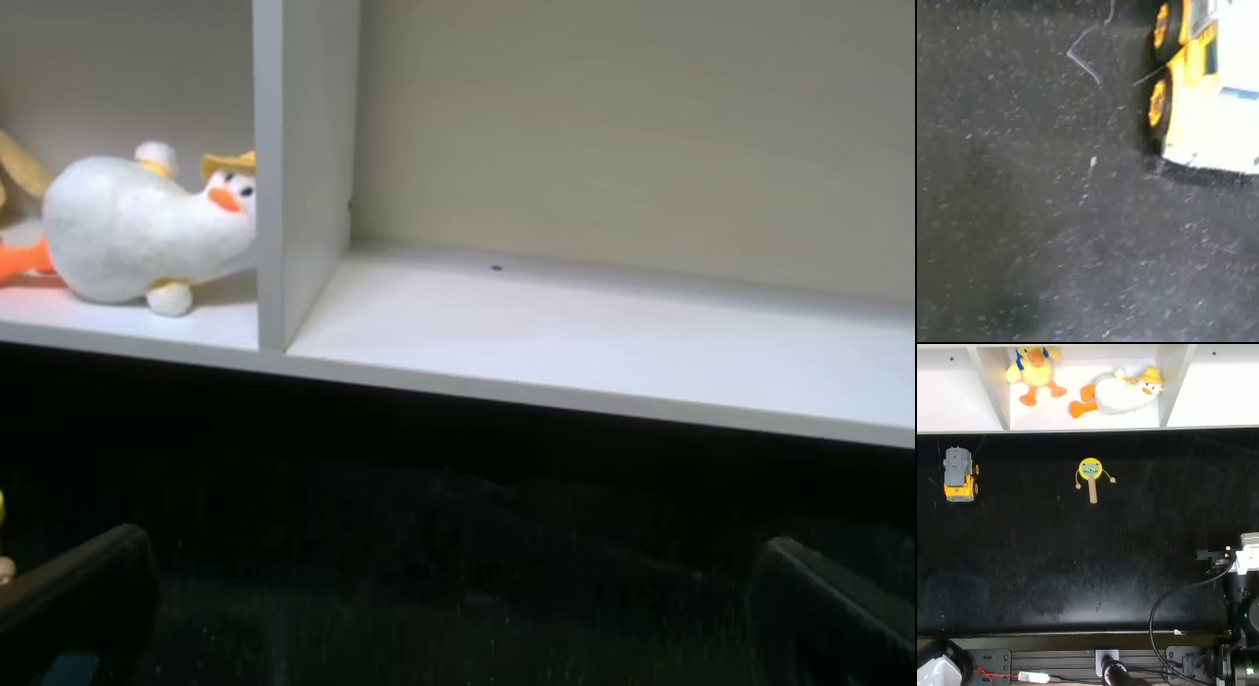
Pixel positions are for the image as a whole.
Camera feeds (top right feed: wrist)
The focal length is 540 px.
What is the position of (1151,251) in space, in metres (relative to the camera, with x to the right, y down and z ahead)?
(0.029, 0.038, 0.270)

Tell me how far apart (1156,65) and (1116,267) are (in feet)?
0.363

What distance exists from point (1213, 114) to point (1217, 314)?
0.307 feet

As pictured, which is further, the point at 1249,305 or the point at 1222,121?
the point at 1249,305

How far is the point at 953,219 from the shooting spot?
0.258m

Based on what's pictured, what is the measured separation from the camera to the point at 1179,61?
0.259 meters

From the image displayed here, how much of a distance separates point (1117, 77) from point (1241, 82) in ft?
0.262

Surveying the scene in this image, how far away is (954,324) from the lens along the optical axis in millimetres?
245

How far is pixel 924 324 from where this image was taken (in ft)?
0.795

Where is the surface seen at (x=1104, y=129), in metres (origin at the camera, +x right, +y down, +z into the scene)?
(0.008, -0.022, 0.284)

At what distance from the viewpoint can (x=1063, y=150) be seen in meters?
0.277

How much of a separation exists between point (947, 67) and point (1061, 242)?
0.110 metres

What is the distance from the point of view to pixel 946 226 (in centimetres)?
25.7

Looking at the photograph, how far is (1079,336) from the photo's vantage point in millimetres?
253

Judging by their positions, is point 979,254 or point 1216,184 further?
point 1216,184

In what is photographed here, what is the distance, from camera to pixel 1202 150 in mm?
252

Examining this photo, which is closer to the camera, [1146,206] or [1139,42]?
[1146,206]
